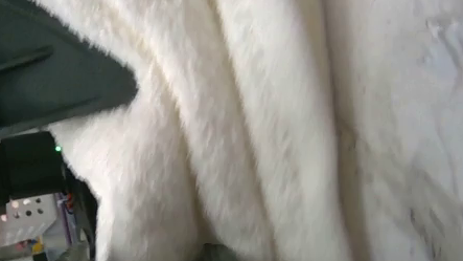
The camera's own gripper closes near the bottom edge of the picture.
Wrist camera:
Robot, how far forward along the approach axis is the fluffy cream towel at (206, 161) from your fingertips? Reply in plain English.

The fluffy cream towel is 0.4 inches ahead.

Is the fluffy cream towel within 0.6 inches of the gripper's line of approach?

no

